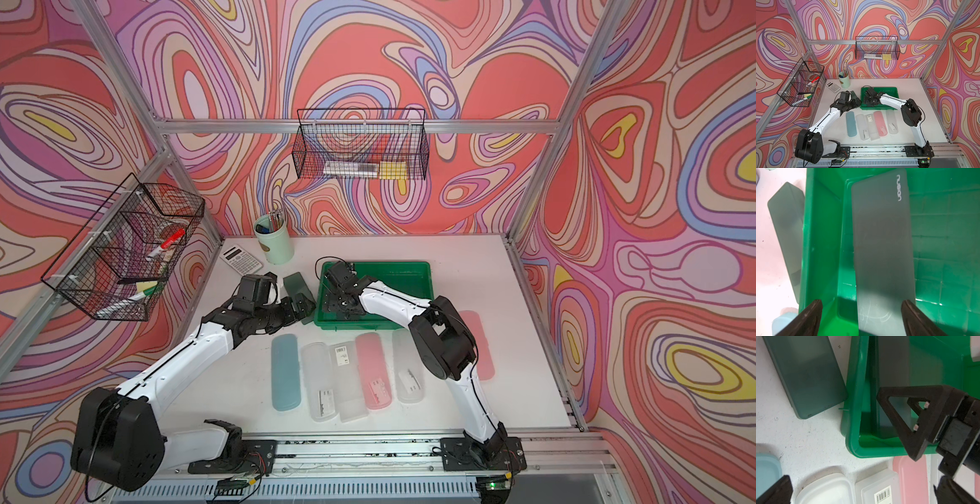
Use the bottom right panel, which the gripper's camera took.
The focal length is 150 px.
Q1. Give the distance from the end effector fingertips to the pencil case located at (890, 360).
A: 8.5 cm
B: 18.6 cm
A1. B

